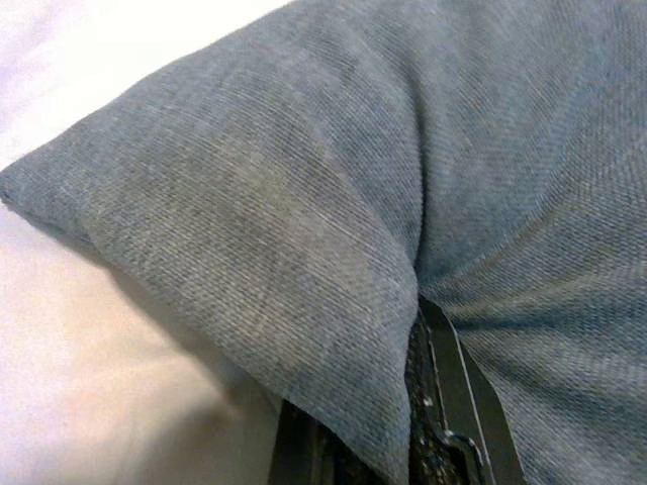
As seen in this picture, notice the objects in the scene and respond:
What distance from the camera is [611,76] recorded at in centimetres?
9.0

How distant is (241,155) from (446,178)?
0.04 metres

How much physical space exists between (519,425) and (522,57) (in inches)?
3.08

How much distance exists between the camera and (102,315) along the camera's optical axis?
10.3cm

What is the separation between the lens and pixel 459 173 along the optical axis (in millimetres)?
86

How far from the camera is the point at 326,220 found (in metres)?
0.07

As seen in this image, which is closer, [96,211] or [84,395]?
[96,211]

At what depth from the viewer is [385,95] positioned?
81 mm

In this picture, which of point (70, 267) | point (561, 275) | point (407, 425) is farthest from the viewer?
point (70, 267)

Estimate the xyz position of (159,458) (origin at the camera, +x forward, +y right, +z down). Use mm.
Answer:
(92, -37, 48)

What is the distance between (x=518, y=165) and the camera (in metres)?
0.09

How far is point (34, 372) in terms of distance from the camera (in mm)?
96

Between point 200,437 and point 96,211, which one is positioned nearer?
point 96,211

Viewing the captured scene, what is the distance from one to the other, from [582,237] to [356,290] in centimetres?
5.5

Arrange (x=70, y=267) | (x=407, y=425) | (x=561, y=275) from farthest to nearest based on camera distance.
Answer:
(x=70, y=267), (x=561, y=275), (x=407, y=425)

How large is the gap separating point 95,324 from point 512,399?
0.10 m

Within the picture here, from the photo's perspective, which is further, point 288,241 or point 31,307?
point 31,307

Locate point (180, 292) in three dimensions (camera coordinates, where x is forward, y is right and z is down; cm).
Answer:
(6.3, -2.2, 0.7)

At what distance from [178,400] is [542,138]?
0.10 meters

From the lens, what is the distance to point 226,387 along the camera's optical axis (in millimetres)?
99

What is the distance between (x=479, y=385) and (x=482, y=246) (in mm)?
32

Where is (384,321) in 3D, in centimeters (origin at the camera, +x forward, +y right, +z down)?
(6.2, 0.9, 1.2)

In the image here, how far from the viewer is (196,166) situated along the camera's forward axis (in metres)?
0.07
